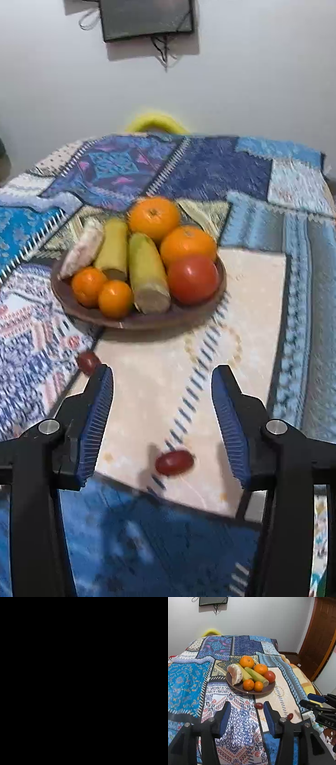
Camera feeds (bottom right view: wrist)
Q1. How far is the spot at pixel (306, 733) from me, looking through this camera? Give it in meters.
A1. ~0.054 meters.

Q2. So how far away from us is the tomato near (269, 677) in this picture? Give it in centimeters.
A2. ~31.3 centimeters.

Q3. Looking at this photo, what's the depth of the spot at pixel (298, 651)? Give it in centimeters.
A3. ~198.5 centimeters.

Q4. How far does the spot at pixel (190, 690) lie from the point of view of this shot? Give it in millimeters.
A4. ~244 millimeters.

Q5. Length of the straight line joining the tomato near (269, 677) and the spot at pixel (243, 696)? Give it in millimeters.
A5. ~120 millimeters.

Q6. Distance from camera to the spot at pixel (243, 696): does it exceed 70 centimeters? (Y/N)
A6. N.

